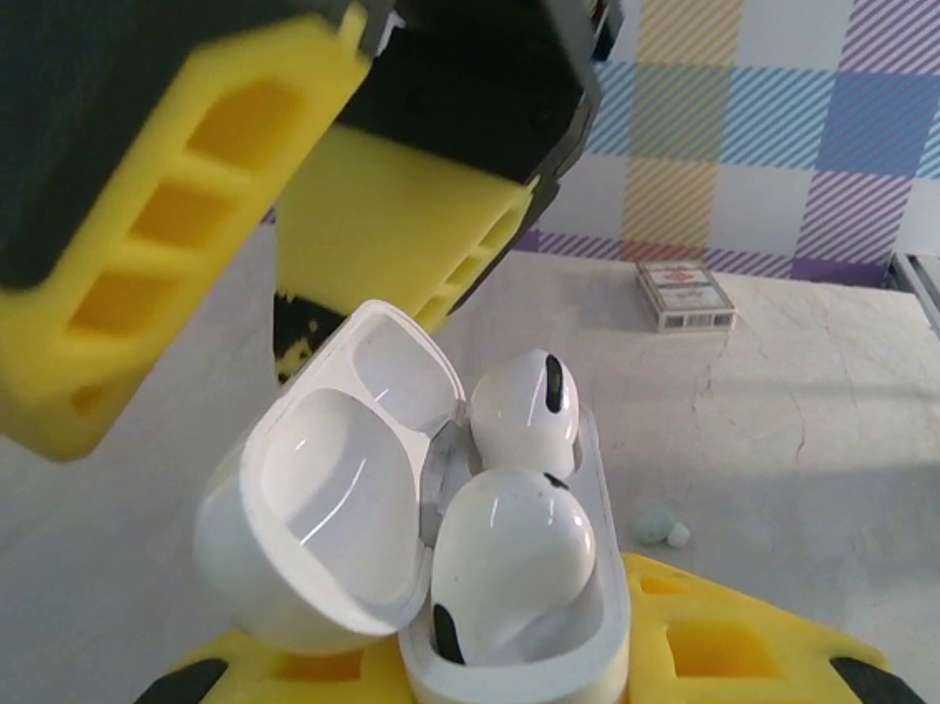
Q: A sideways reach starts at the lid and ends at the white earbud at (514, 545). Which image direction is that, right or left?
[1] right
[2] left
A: 1
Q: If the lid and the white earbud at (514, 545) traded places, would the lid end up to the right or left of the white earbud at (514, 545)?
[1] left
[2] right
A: 2
